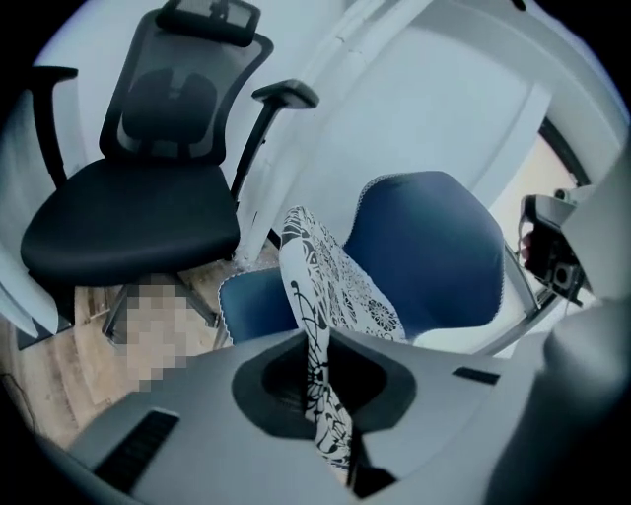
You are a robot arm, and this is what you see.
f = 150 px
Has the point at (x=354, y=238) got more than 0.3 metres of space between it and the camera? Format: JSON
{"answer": true}

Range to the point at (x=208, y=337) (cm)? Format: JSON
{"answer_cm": 50.6}

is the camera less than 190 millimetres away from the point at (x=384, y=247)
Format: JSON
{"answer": false}

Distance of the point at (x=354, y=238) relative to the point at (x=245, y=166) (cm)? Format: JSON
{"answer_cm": 38.7}

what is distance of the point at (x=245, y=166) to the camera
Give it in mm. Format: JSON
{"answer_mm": 372}

